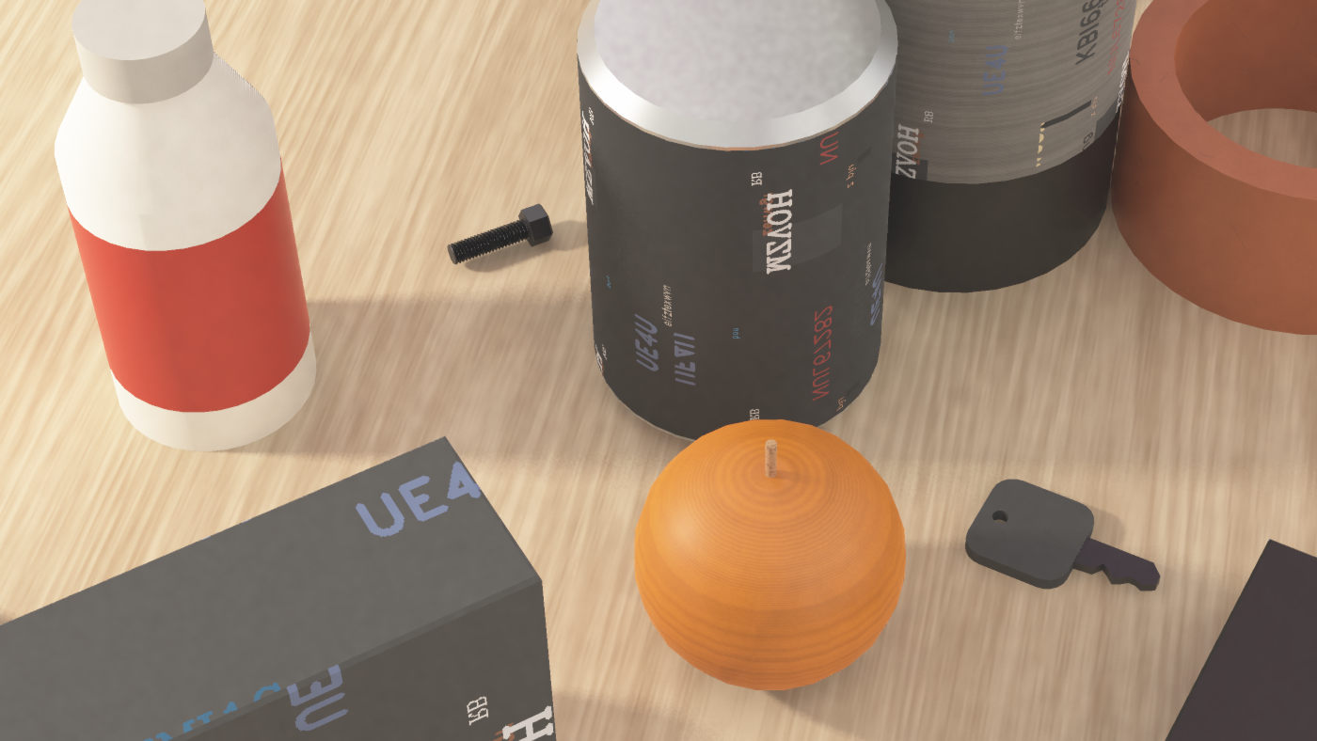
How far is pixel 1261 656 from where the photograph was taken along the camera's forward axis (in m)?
0.583

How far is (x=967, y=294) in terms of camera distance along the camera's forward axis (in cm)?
69.8

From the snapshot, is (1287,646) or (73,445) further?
(73,445)

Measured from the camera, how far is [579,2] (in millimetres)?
782

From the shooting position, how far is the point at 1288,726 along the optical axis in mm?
570

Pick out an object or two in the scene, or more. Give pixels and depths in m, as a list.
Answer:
- bolt (508, 234): 0.708 m
- bottle (183, 228): 0.610 m

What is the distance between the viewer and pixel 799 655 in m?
0.583

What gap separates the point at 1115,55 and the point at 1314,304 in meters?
0.083

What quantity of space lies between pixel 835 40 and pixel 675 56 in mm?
37

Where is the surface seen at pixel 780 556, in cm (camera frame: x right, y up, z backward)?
(2.7, -4.0, -57.4)

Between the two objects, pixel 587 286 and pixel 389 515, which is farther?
pixel 587 286

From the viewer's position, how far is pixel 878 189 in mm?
621

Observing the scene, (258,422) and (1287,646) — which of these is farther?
(258,422)

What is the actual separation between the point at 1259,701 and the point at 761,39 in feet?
0.605

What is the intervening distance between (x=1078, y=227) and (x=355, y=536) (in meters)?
0.319

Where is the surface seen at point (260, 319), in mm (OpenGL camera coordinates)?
(-97, 12, -642)

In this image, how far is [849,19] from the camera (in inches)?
23.85

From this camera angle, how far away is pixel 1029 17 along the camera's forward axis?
630 mm
